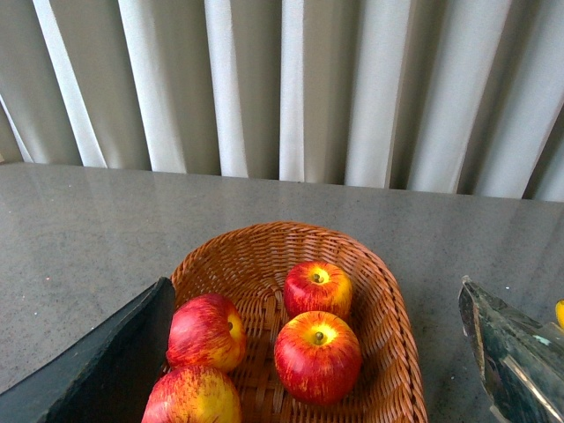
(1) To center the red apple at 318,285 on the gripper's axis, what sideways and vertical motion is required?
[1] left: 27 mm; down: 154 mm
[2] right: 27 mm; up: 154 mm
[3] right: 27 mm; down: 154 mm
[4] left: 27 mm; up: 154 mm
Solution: 3
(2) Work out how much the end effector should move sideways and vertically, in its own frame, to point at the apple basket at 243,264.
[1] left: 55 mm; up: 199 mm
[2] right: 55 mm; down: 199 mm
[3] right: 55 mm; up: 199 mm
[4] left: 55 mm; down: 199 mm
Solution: 4
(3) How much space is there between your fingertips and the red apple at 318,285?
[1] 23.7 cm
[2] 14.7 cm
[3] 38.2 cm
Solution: 1
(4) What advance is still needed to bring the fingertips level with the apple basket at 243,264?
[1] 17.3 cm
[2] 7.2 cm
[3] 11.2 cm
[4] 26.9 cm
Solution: 4
